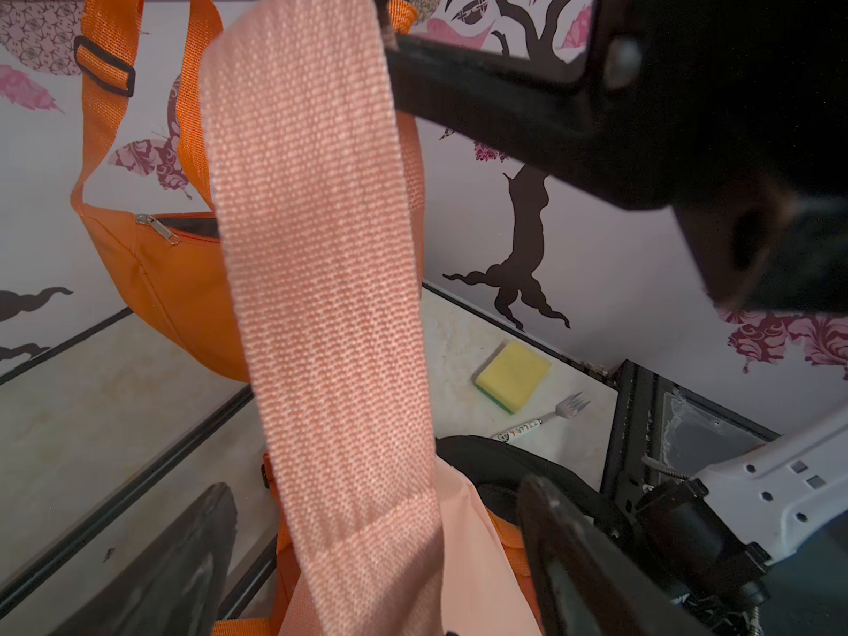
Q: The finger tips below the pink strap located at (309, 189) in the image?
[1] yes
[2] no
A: 1
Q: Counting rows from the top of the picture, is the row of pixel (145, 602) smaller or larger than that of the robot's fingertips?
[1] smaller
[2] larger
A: 2
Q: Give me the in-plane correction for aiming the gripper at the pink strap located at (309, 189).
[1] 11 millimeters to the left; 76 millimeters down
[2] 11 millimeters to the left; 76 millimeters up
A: 2
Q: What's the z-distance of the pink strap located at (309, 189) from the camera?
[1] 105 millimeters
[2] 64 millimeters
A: 2
